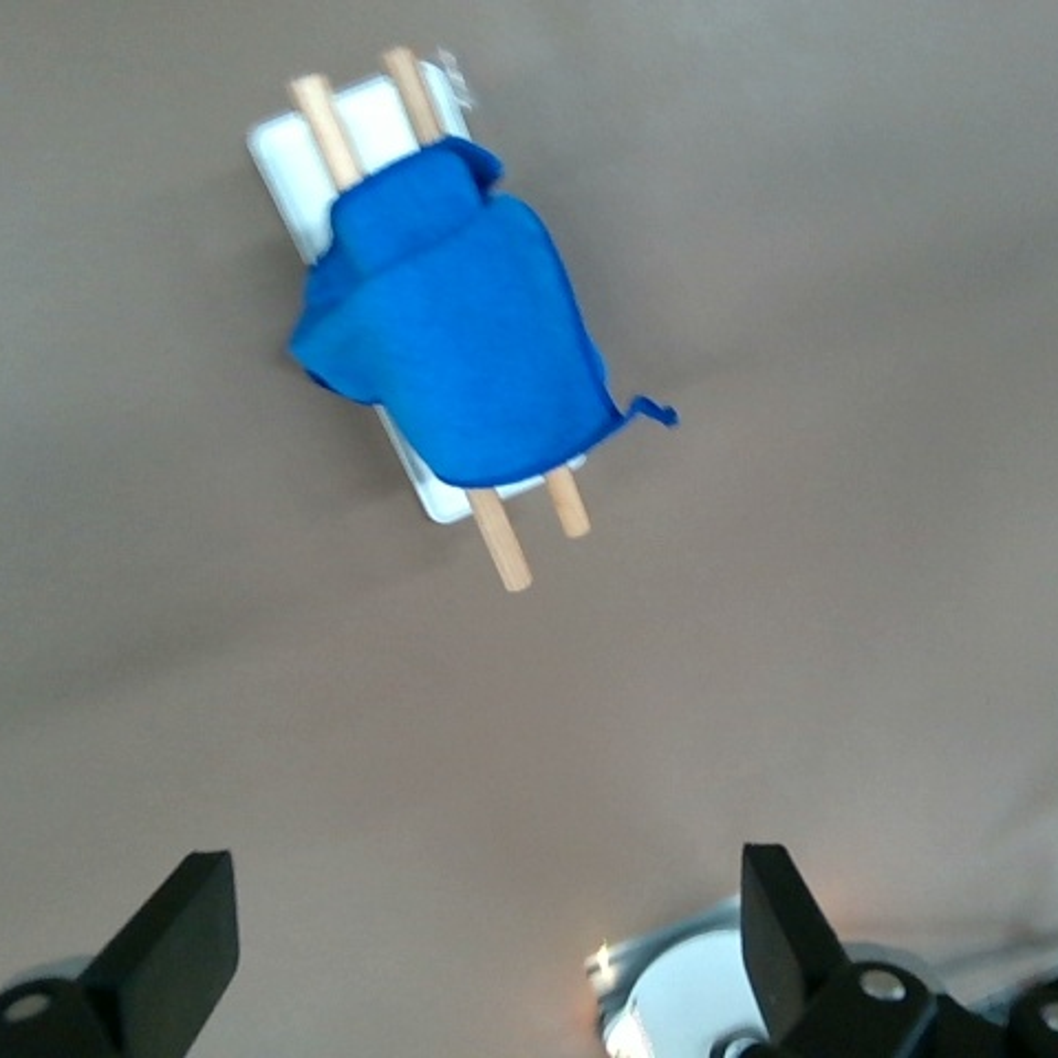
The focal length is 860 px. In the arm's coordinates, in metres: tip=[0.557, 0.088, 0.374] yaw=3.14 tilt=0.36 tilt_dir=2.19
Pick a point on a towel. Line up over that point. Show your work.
Towel: pixel (444, 320)
Going straight down, the gripper lands at: (392, 418)
Offset right in the picture ≈ 0.021 m
Offset up in the picture ≈ 0.072 m
Picture right, in the arm's axes = (cos(yaw), sin(yaw)) = (cos(3.14), sin(3.14)) = (-1.000, 0.002)
Picture up, in the arm's axes = (-sin(yaw), cos(yaw)) = (-0.002, -1.000)
Move = offset right · picture right + offset up · picture up = 0.021 · (-1.000, 0.002) + 0.072 · (-0.002, -1.000) = (-0.021, -0.072) m
Target = tip + move = (0.557, 0.088) + (-0.021, -0.072) = (0.536, 0.016) m
Length of the move = √((-0.021)² + (-0.072)²) = 0.075 m
Lined up to begin with (within 0.02 m)? 0.075 ≥ 0.02, so no
